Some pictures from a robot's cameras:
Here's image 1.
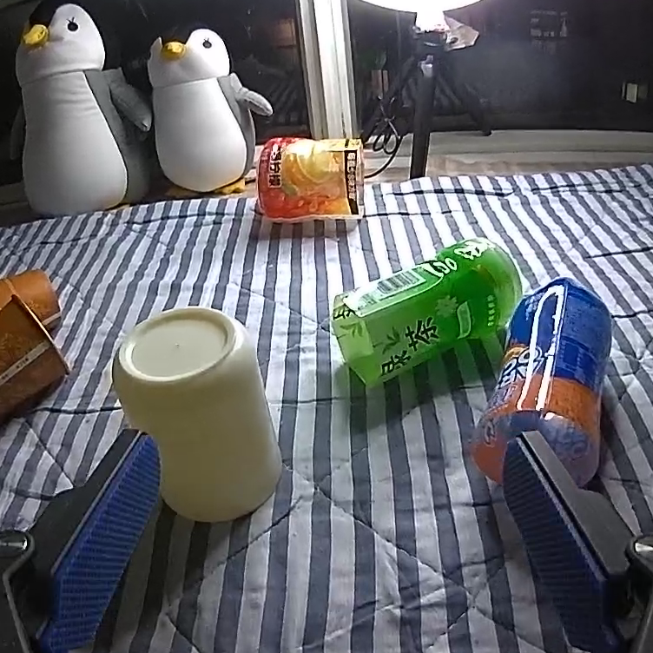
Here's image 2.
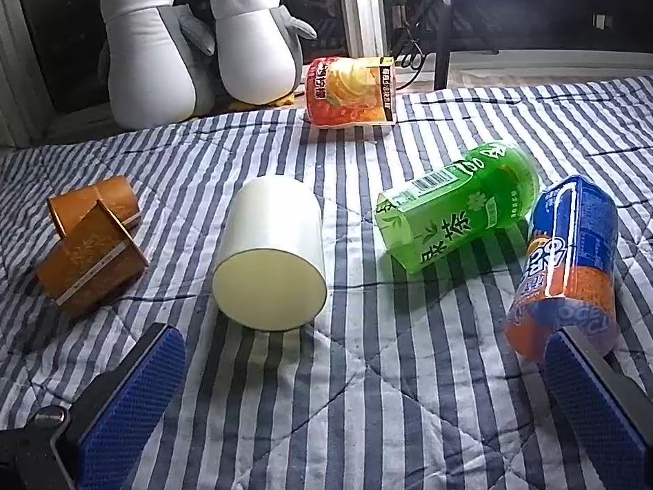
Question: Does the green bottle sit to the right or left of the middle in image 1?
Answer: right

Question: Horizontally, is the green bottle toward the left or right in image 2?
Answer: right

